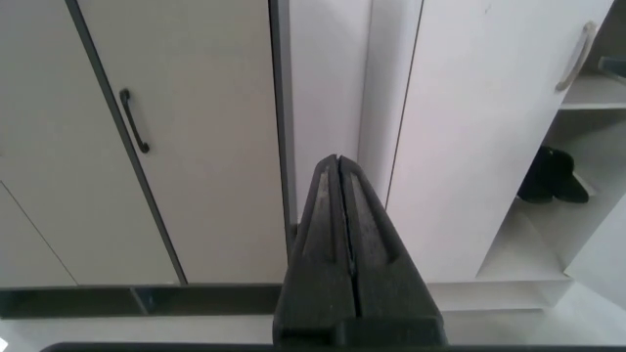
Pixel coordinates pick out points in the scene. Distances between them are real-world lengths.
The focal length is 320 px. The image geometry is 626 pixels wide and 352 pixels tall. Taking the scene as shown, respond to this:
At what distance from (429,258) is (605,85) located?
54.3 cm

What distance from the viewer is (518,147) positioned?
0.61 m

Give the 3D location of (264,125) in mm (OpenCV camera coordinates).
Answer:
(-80, -94, 549)

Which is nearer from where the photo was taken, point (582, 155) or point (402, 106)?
point (402, 106)

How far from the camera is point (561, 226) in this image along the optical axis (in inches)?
33.94

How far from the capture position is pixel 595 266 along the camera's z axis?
2.612ft

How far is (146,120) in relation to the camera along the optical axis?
0.54m

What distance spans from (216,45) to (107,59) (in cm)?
16.9

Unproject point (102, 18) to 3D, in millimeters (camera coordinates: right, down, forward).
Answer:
(-293, -228, 445)

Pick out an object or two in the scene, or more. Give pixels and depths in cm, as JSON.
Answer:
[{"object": "black slippers", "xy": [553, 176], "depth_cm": 78.3}]

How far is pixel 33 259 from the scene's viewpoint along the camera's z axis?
744 millimetres

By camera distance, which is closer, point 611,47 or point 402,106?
point 402,106

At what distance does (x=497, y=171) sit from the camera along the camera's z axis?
644 millimetres

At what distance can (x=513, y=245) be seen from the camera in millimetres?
922

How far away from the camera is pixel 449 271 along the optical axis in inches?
32.96

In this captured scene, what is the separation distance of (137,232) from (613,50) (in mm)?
1160

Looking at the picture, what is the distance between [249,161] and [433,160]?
1.155 feet
